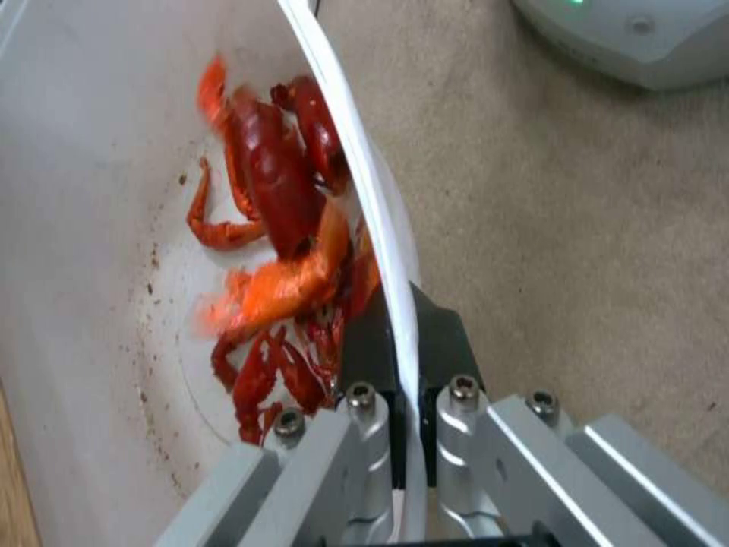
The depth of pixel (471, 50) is 29.4 in.
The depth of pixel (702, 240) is 22.1 in.
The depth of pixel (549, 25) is 23.2 in.
